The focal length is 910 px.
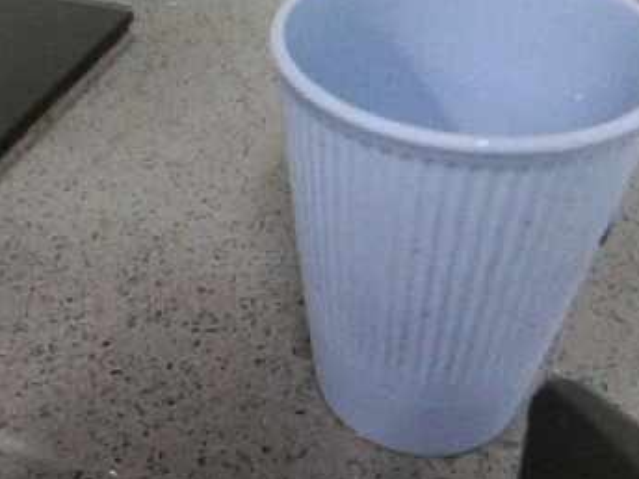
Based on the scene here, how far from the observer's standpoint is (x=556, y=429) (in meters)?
0.108

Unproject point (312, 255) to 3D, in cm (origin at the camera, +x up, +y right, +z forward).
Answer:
(-0.4, -0.2, 21.7)

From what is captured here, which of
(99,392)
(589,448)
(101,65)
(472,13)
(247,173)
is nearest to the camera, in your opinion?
(589,448)

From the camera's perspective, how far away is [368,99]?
24.7 centimetres

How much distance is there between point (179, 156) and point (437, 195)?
0.183 meters

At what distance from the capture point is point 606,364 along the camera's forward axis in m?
0.275

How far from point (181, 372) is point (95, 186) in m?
0.097

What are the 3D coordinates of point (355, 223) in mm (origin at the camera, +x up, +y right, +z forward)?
(3, 8, 195)

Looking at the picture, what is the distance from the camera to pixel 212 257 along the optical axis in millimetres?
301

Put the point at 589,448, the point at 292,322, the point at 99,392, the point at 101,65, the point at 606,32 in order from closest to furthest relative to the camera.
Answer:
the point at 589,448, the point at 606,32, the point at 99,392, the point at 292,322, the point at 101,65

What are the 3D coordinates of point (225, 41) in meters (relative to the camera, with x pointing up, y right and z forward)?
(0.091, -0.043, 0.415)

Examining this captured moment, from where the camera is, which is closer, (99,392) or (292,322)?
(99,392)

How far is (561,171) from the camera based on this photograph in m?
0.173

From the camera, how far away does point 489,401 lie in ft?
0.765

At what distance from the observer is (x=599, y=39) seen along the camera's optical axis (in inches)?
8.47

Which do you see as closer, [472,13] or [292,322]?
[472,13]

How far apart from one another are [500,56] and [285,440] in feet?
0.376

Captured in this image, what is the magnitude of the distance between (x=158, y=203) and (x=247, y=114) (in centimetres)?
6.8

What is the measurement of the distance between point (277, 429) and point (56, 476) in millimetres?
59

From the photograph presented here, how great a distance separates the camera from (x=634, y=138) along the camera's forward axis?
0.176 m

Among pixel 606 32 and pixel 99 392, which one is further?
pixel 99 392

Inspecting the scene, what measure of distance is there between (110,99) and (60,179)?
0.193ft

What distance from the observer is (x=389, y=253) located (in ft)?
0.642
